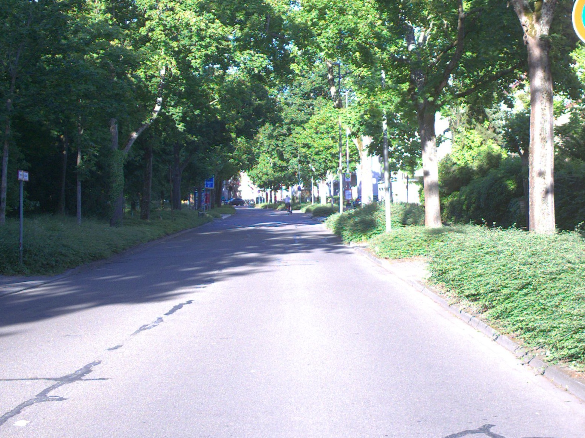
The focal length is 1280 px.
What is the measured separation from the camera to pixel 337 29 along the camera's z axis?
1260 inches

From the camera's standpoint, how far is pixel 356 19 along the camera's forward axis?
101 ft

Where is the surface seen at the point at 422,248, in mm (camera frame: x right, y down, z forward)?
(2972, 667, 29314)

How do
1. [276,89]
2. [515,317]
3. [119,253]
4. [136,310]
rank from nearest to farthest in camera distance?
[515,317], [136,310], [119,253], [276,89]

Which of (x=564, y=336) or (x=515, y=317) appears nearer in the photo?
(x=564, y=336)

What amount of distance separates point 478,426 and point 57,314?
34.2 feet

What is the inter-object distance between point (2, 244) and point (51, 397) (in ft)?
60.3

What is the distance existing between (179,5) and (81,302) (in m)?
33.9

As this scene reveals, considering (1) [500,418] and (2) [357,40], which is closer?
(1) [500,418]

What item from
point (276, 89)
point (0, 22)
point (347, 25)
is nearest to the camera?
point (0, 22)

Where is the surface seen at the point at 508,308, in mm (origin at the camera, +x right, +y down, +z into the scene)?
(2351, 970, 13899)

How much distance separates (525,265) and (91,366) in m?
5.40

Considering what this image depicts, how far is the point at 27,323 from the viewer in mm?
16562

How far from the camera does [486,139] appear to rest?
56.9 meters

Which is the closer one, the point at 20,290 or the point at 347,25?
the point at 20,290

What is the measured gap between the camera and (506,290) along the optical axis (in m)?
14.6

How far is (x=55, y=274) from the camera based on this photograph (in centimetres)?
2796

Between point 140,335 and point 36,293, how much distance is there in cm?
808

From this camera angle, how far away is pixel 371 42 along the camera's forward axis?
3311 centimetres

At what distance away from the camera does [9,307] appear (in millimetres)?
19266

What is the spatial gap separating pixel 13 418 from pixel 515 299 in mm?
6807

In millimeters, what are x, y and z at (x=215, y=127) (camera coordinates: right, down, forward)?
(-4543, -5403, 75984)

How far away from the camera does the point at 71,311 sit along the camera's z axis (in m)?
18.1
